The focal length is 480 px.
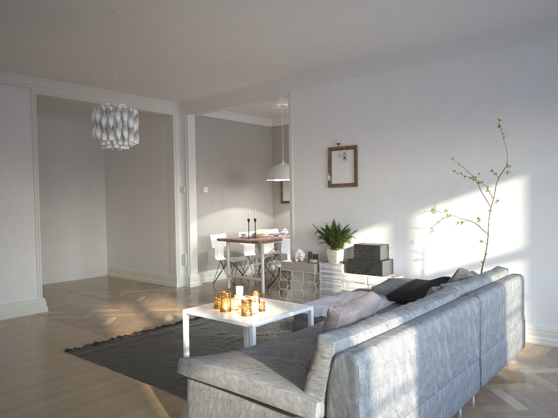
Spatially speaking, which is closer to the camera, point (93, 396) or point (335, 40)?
point (93, 396)

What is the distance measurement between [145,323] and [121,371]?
151 centimetres

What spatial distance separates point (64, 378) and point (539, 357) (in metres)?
3.72

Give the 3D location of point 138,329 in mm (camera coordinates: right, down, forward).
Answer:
(-1449, 1157, 4970)

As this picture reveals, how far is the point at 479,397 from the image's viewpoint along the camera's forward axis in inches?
124

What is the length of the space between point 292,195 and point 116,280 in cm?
378

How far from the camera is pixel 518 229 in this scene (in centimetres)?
437

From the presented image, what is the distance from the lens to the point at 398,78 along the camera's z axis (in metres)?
5.06

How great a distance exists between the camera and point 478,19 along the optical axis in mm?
4010

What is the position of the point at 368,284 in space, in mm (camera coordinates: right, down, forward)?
(945, 725, 5125)

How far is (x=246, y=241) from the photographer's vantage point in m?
6.77

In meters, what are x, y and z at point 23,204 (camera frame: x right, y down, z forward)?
(-2.99, -0.14, 5.64)

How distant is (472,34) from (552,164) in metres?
1.36

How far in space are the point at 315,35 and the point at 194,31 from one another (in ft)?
3.52

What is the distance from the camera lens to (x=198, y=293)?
22.5 ft

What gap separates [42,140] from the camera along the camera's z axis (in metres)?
7.74

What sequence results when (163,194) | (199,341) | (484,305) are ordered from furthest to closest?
(163,194) → (199,341) → (484,305)

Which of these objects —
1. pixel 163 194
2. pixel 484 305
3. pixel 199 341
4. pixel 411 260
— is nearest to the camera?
pixel 484 305

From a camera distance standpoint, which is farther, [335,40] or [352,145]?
[352,145]

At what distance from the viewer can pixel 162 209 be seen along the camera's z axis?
24.7ft

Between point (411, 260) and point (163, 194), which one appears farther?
point (163, 194)

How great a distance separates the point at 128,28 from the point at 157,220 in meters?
3.95

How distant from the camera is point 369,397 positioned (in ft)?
6.42
